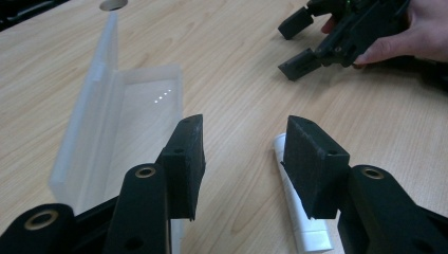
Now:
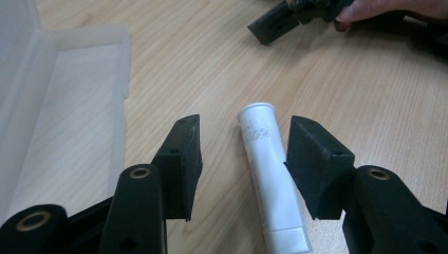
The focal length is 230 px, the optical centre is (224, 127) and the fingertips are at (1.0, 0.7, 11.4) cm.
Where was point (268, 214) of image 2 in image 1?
[299, 219]
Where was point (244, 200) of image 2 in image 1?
[278, 209]
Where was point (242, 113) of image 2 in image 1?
[277, 139]
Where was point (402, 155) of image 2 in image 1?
[411, 177]
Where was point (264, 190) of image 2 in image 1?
[295, 201]
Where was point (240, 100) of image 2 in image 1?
[273, 127]
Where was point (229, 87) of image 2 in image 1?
[264, 116]
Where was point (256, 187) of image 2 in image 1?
[288, 199]
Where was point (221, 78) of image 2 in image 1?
[256, 109]
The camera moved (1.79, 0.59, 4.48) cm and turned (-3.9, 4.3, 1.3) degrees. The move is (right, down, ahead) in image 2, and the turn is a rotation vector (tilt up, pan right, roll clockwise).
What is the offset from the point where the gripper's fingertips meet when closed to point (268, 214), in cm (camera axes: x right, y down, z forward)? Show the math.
In image 1: (299, 219)
Lens distortion: small
Corrected for the turn = (299, 219) rotated by (3.9, -4.3, -1.3) degrees = (281, 198)
Parallax in y = 198 - 214 = -16 px
Pixels from centre = 198 - 127 = 71 px
Depth = (focal length · move down - pixels from centre · move ahead) / parallax = (230 · 0.59 - 71 · 4.48) / (-16) = (135.7 - 318.08) / (-16) = -182.38 / (-16) = 11.4 cm
Right of the camera = (x - centre x) · depth / focal length = (268 - 224) · 11.4 / 230 = 2.2 cm
Down from the camera = (y - centre y) · depth / focal length = (214 - 127) · 11.4 / 230 = 4.3 cm
From the fingertips = (right, down, depth) - fingertips = (2.2, 4.3, 11.4) - (1.0, 0.7, 11.4) = (1.2, 3.6, 0.0) cm
Is that point where the fingertips would close? no
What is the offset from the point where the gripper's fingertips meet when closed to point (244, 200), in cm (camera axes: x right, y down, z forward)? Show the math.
In image 1: (278, 209)
Lens distortion: small
Corrected for the turn = (278, 209) rotated by (3.9, -4.3, -1.3) degrees = (261, 190)
Parallax in x = 261 - 244 = 17 px
Pixels from centre = 261 - 224 = 37 px
Depth = (focal length · move right - pixels from centre · move ahead) / parallax = (230 · 1.79 - 37 · 4.48) / 17 = (411.7 - 165.76) / 17 = 245.94 / 17 = 14.5 cm
Right of the camera = (x - centre x) · depth / focal length = (244 - 224) · 14.5 / 230 = 1.3 cm
Down from the camera = (y - centre y) · depth / focal length = (200 - 127) · 14.5 / 230 = 4.6 cm
From the fingertips = (right, down, depth) - fingertips = (1.3, 4.6, 14.5) - (1.0, 0.7, 11.4) = (0.3, 3.9, 3.1) cm
Is that point where the fingertips would close? no
